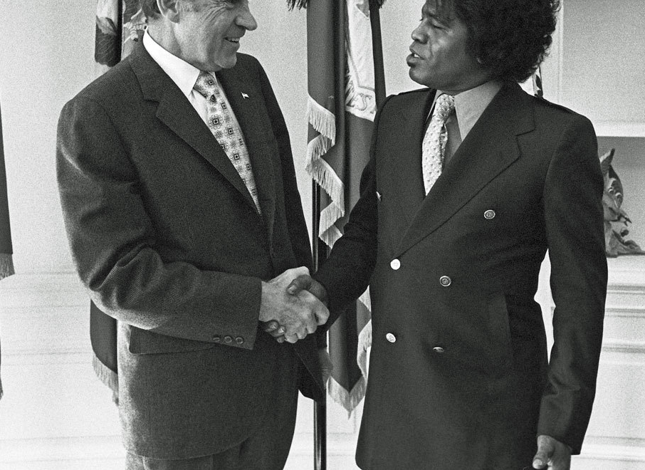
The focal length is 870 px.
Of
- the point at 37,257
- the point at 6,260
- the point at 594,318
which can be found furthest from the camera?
the point at 37,257

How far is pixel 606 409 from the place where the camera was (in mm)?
2795

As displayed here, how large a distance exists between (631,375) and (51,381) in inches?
73.9

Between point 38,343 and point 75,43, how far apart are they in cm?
98

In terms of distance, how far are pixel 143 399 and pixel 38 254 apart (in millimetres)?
1358

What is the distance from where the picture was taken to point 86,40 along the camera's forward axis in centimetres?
278

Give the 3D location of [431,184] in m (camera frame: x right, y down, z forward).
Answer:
(0.20, -0.09, 1.60)

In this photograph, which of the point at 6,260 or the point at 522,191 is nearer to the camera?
the point at 522,191

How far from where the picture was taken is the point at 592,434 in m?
2.83

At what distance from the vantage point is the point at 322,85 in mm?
2469

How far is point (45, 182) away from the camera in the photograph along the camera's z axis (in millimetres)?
2822

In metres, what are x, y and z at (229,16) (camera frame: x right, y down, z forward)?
(-0.18, -0.41, 1.63)

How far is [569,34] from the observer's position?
115 inches

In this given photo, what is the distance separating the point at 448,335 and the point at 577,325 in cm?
22

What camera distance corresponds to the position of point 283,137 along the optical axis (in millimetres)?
1884

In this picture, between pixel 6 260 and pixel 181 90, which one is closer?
pixel 181 90

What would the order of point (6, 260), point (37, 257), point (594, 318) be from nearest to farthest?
point (594, 318) < point (6, 260) < point (37, 257)

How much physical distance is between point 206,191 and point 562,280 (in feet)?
2.17

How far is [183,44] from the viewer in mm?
1641

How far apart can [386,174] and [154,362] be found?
57cm

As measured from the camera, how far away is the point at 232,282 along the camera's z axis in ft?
5.24

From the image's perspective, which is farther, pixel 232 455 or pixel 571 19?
pixel 571 19

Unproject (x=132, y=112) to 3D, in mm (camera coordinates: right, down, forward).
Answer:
(-346, -222, 1572)
